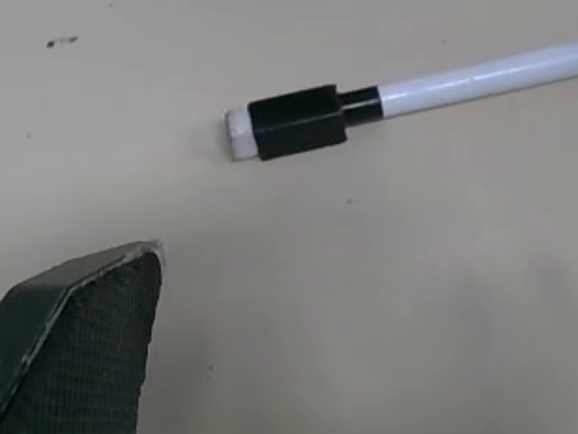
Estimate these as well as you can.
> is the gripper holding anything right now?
no, nothing
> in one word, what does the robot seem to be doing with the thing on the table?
reaching
> which is deeper the surface at (303,100) or the surface at (34,384)
Answer in a sentence.
The farther one is the surface at (303,100).
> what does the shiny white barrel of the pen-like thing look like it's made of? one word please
plastic
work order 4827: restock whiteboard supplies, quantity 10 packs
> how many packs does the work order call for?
10 packs
> By how much does the camera's distance to the surface at (541,51) exceed its distance to the surface at (552,279)? Tell me briefly.
Around 1.4 in, I think.
